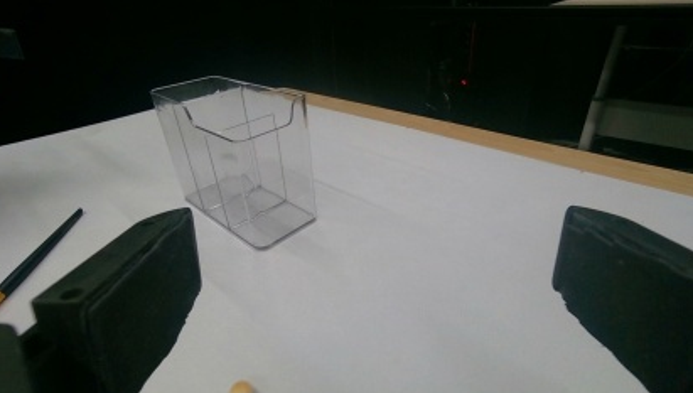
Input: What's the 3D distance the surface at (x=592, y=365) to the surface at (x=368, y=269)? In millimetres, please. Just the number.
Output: 131
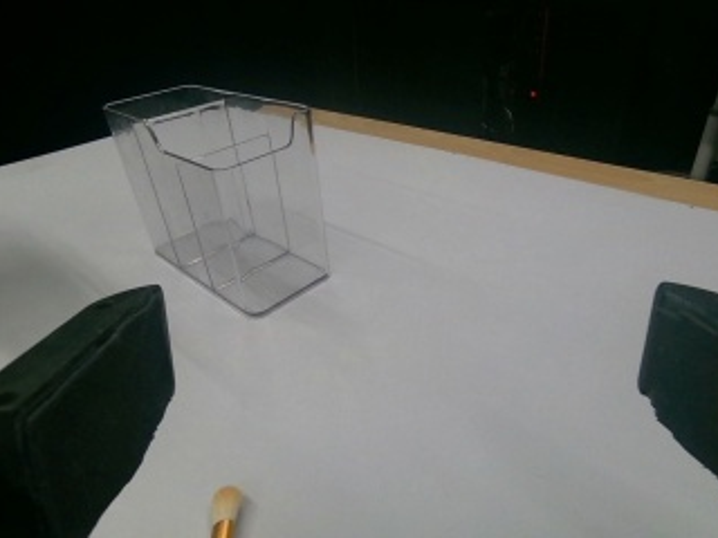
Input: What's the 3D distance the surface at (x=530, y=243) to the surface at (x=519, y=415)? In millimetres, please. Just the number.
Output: 146
